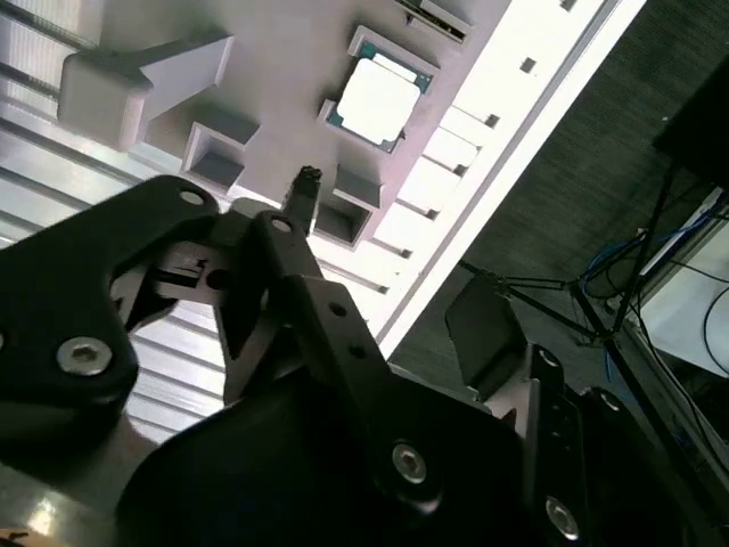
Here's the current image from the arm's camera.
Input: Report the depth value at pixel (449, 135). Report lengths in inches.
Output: 12.4
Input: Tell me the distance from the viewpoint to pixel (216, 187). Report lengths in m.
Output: 0.294
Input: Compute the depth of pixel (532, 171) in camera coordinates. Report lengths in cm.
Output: 119.1
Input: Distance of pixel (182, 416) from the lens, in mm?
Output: 485
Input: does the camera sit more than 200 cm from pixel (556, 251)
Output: no
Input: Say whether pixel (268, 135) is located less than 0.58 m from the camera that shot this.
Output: yes
